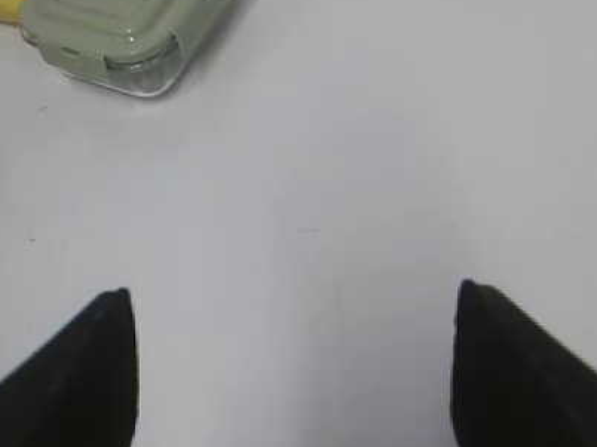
The z-distance from the camera to the spot at pixel (297, 241) is 39.4 cm.
The distance from the camera to the spot at pixel (14, 109) is 46.2 cm.
Relative to the camera, the spot at pixel (64, 77) sits at a depth of 47.2 cm.
The real-world distance between the spot at pixel (259, 395) and the spot at pixel (14, 109) is approximately 24.9 cm.
The picture puts the spot at pixel (268, 300) at a depth of 37.7 cm.
